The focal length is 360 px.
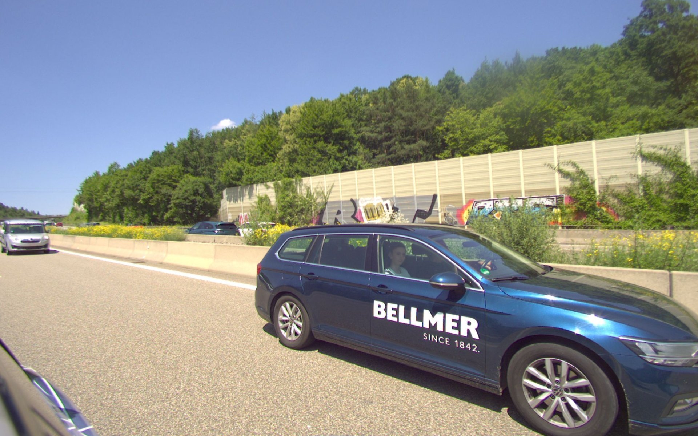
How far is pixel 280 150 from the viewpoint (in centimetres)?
4628

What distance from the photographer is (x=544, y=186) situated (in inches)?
903

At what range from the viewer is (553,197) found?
22615mm

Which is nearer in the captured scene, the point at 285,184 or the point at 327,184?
the point at 327,184

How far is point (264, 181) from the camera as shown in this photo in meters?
42.6

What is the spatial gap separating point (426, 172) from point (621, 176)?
12195 mm

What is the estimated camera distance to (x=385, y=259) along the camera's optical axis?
4.93 meters

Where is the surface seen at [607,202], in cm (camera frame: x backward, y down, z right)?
(-2083, -81, 1515)

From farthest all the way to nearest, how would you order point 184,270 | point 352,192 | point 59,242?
point 352,192, point 59,242, point 184,270

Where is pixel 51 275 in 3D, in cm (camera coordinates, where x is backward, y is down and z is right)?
(-1073, 170, -864)

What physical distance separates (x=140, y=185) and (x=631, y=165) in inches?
3089

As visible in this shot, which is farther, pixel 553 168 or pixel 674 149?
pixel 553 168

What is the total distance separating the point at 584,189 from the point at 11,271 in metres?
27.1

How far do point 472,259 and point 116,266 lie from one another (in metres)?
13.1

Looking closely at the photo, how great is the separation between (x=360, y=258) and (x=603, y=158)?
872 inches

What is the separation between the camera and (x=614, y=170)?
20.5 meters

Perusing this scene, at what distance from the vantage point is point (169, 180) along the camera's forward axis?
71.8 metres

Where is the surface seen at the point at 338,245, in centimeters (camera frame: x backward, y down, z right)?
(-438, 33, -6)

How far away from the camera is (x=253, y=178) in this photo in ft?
147

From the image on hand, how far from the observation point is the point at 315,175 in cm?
3719

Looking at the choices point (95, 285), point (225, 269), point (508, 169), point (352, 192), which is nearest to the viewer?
point (95, 285)

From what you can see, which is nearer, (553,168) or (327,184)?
(553,168)

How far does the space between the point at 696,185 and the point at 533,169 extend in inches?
301
